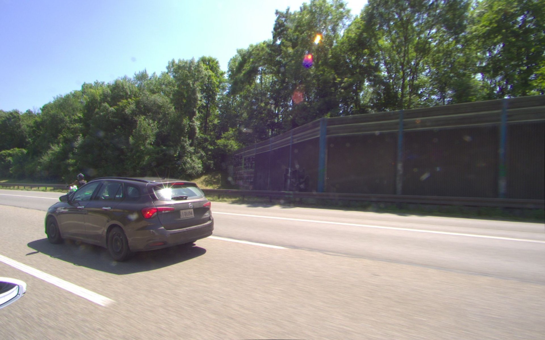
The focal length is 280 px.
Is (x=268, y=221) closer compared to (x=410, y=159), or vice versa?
(x=268, y=221)

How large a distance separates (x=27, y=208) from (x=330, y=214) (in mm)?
14224

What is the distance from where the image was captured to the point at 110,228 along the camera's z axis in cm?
515

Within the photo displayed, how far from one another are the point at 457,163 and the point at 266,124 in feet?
64.0

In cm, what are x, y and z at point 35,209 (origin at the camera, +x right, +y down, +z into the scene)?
(-1094, 152, 1288)

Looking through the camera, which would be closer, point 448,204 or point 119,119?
point 448,204

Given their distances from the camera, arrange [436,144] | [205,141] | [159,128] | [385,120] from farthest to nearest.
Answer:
[205,141] > [159,128] > [385,120] > [436,144]

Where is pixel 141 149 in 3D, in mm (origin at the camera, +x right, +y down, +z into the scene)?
(-16234, -3023, 34372)

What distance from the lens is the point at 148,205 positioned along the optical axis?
15.6 feet

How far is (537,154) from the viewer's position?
11.2 meters

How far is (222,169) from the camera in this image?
127 feet

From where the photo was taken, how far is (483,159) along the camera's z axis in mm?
12081

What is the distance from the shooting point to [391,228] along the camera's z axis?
848 centimetres

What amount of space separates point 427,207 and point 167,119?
3493 cm

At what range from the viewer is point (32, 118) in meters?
73.1

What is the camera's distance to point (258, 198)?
20372 millimetres

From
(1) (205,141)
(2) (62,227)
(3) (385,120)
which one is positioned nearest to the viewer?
(2) (62,227)

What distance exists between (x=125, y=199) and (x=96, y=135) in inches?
1554

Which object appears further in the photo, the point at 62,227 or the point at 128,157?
the point at 128,157

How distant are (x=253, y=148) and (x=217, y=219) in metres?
22.7

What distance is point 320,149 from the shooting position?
16211 millimetres

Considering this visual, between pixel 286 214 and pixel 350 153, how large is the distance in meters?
5.74

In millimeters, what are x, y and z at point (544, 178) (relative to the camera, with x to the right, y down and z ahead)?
(10732, 145, 11029)
